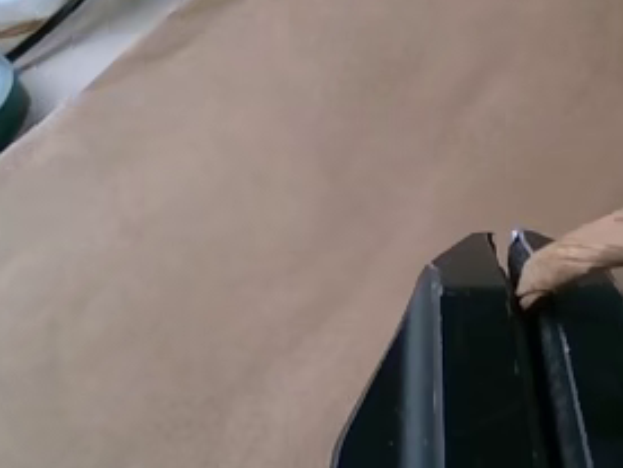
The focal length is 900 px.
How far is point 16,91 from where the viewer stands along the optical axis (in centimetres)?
43.4

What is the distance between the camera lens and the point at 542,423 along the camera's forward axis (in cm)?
6.5

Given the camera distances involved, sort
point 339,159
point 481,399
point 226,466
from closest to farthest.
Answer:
1. point 481,399
2. point 226,466
3. point 339,159

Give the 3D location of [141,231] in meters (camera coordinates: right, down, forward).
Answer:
(-0.037, 0.000, 0.204)

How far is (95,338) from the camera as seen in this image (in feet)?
0.591

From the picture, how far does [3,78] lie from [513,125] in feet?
1.034

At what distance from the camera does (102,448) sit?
158 mm

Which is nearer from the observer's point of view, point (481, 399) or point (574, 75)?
point (481, 399)

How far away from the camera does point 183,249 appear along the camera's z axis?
19.4 cm

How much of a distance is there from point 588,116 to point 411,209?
0.147 ft

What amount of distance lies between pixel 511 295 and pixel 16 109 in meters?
0.390

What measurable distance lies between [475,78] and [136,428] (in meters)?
0.111

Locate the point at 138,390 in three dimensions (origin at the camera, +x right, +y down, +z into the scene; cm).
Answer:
(-3.0, 2.8, 16.6)

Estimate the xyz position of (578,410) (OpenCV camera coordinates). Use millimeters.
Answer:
(19, 13, 63)

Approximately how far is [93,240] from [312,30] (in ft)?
0.296

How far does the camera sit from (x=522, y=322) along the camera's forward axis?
7.4cm

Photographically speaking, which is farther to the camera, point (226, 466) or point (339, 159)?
point (339, 159)

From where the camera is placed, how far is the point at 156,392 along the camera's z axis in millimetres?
164

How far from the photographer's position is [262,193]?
0.661 feet

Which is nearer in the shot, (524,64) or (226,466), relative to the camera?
(226,466)

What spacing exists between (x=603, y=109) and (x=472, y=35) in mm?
50

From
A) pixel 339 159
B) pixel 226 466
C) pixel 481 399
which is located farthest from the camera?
pixel 339 159

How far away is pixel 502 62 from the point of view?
0.212 meters
